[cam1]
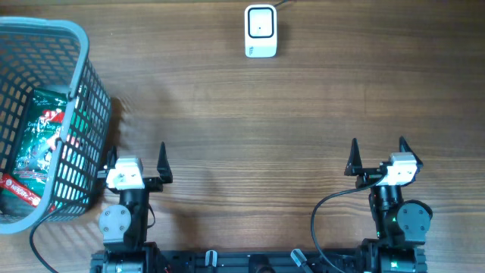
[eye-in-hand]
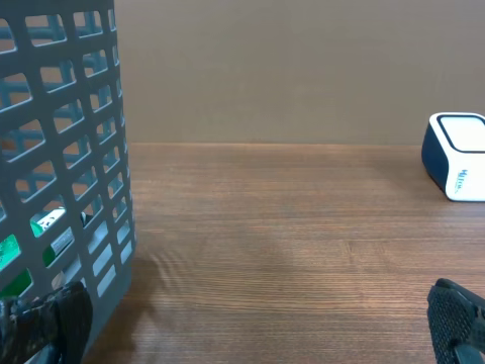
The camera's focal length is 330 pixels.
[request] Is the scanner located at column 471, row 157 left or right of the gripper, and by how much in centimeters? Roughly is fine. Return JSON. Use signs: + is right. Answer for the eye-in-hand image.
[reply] {"right_cm": 27}
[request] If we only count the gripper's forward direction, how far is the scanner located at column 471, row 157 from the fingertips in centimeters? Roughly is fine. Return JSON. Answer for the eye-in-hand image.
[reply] {"value_cm": 33}
